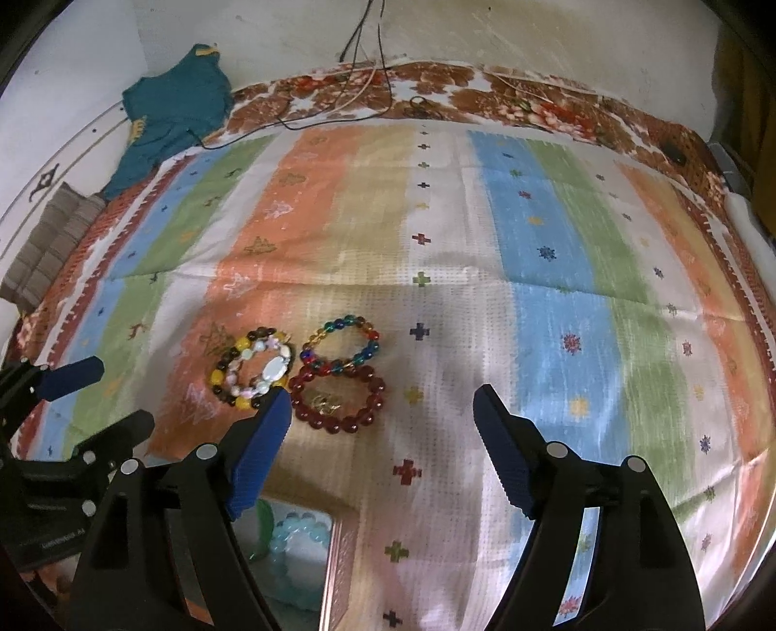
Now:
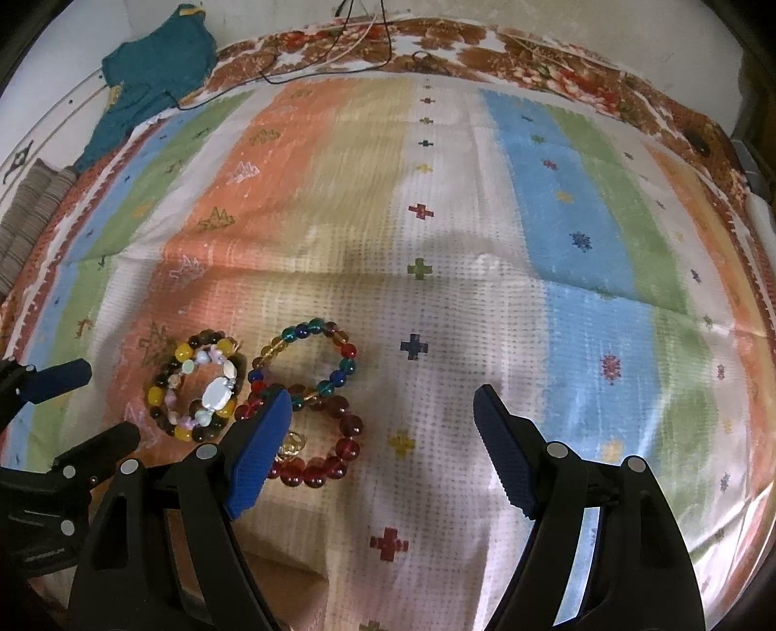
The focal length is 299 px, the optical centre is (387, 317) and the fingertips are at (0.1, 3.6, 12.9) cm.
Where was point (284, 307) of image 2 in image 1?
[324, 308]
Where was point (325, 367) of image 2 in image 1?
[356, 348]
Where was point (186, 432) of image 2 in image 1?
[246, 400]
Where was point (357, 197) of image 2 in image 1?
[374, 229]
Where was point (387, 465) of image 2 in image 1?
[404, 412]
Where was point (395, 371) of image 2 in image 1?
[407, 348]
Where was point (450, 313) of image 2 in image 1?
[444, 307]
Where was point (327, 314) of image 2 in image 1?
[357, 311]
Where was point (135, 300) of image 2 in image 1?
[193, 307]
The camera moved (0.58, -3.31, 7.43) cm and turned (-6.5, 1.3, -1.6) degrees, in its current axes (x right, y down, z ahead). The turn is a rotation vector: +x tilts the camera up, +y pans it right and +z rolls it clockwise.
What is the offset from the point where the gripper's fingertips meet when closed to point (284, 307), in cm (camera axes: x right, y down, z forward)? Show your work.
Same point in image 1: (324, 308)
Lens distortion: small
Corrected for the turn = (324, 308) rotated by (6.5, -1.3, 1.6) degrees = (317, 272)
Disparity in y = 272 - 307 = -35 px
Pixels from centre = 272 - 317 = -45 px
Depth = (focal length * move down - pixels from centre * move ahead) / disparity = (299 * (-3.31) - (-45) * 7.43) / (-35) = (-989.69 - (-334.35)) / (-35) = -655.34 / (-35) = 18.7 cm
Right of the camera ≈ -6.7 cm
Down from the camera ≈ -0.6 cm
From the fingertips = (right, down, depth) - fingertips = (-6.7, -0.6, 18.7) - (0.1, 3.6, 12.9) = (-6.8, -4.2, 5.8) cm
Between the fingers? no
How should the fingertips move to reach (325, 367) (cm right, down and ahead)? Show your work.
Same point in image 1: (356, 348)
Lens distortion: small
Corrected for the turn = (356, 348) rotated by (6.5, -1.3, 1.6) degrees = (349, 313)
Disparity in y = 313 - 367 = -54 px
Pixels from centre = 313 - 317 = -4 px
Depth = (focal length * move down - pixels from centre * move ahead) / disparity = (299 * (-3.31) - (-4) * 7.43) / (-54) = (-989.69 - (-29.72)) / (-54) = -959.97 / (-54) = 17.8 cm
Right of the camera = (x - centre x) * depth / focal length = (325 - 387) * 17.8 / 299 = -3.7 cm
Down from the camera = (y - centre y) * depth / focal length = (367 - 317) * 17.8 / 299 = 3.0 cm
From the fingertips = (right, down, depth) - fingertips = (-3.7, 3.0, 17.8) - (0.1, 3.6, 12.9) = (-3.8, -0.6, 4.9) cm
Between the fingers? no
